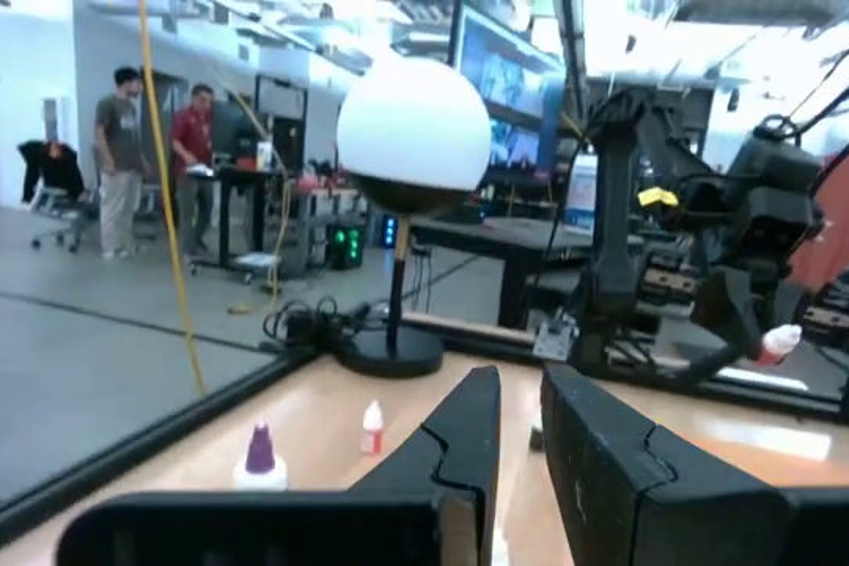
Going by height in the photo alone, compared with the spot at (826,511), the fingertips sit higher.
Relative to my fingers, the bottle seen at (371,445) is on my left.
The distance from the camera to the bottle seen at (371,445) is 47.7 centimetres.
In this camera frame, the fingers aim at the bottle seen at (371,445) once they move down.
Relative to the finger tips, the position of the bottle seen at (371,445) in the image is lower.
